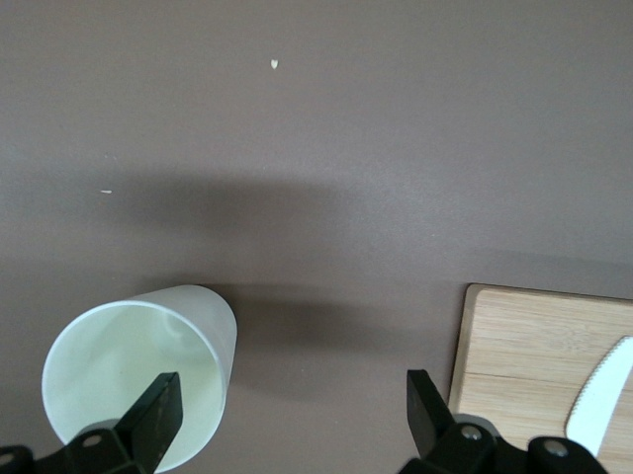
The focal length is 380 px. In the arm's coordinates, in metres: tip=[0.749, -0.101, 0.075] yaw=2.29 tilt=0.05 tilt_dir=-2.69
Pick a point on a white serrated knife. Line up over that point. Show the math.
White serrated knife: pixel (602, 396)
Spot straight below the gripper: (298, 326)
Gap right in the picture ~ 0.184 m
Gap up in the picture ~ -0.044 m
Picture right, in the arm's axes = (cos(yaw), sin(yaw)) = (cos(2.29), sin(2.29)) = (-0.659, 0.752)
Picture up, in the arm's axes = (-sin(yaw), cos(yaw)) = (-0.752, -0.659)
Move = gap right * picture right + gap up * picture up = 0.184 * (-0.659, 0.752) + (-0.044) * (-0.752, -0.659) = (-0.088, 0.167) m
Target = tip + move = (0.749, -0.101) + (-0.088, 0.167) = (0.661, 0.066) m
Length of the move = sqrt((-0.088)**2 + 0.167**2) = 0.189 m
Already lined up (within 0.02 m)? 0.189 >= 0.02, so no
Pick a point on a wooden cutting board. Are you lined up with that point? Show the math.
Wooden cutting board: pixel (539, 366)
Spot straight below the gripper: (298, 326)
Gap right in the picture ~ 0.145 m
Gap up in the picture ~ -0.024 m
Picture right, in the arm's axes = (cos(yaw), sin(yaw)) = (cos(2.29), sin(2.29)) = (-0.659, 0.752)
Picture up, in the arm's axes = (-sin(yaw), cos(yaw)) = (-0.752, -0.659)
Move = gap right * picture right + gap up * picture up = 0.145 * (-0.659, 0.752) + (-0.024) * (-0.752, -0.659) = (-0.078, 0.125) m
Target = tip + move = (0.749, -0.101) + (-0.078, 0.125) = (0.671, 0.024) m
Length of the move = sqrt((-0.078)**2 + 0.125**2) = 0.147 m
Lined up (within 0.02 m)? 0.147 >= 0.02, so no
